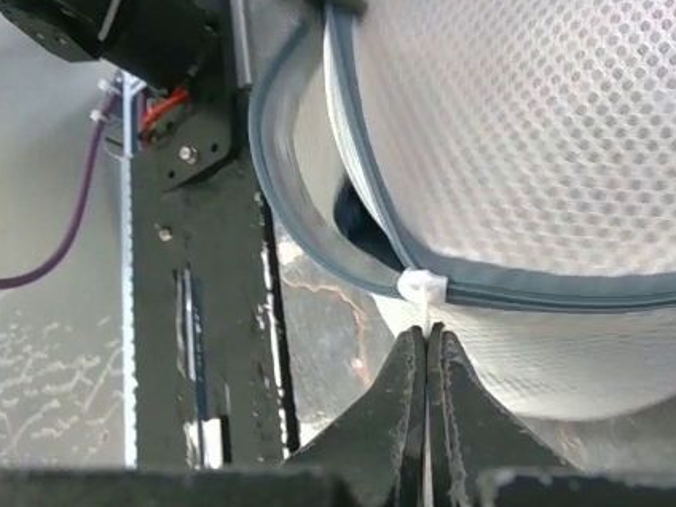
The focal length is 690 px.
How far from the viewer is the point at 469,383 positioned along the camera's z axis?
10.7 cm

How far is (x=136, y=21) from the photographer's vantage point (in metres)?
0.442

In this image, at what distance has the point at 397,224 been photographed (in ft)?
0.507

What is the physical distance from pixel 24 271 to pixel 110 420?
17.9 centimetres

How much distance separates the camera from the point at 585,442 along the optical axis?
26.3cm

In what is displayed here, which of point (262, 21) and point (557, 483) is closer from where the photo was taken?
point (557, 483)

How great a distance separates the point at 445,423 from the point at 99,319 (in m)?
0.434

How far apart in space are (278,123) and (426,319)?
7.0 centimetres

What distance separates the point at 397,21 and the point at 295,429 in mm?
237

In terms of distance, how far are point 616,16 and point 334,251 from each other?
91 mm

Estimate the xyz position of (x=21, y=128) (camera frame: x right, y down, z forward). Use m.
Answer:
(-0.273, -0.109, 0.648)

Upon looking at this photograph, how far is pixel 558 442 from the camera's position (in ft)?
0.887

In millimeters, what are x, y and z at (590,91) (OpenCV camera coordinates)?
(60, -39, 158)

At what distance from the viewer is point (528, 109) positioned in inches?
6.41

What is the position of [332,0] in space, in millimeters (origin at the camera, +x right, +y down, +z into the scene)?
(-1, -65, 182)

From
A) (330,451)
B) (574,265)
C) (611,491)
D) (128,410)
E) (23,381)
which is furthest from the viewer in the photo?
(23,381)

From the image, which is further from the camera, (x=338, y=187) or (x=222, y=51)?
(x=222, y=51)

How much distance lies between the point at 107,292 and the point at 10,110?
0.271 m

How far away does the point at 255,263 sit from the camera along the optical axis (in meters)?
0.413

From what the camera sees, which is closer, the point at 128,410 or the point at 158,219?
the point at 128,410

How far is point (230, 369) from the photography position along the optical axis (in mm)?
401

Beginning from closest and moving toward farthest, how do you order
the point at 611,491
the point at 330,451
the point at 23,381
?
1. the point at 611,491
2. the point at 330,451
3. the point at 23,381

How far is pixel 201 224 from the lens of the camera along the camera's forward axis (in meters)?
0.450
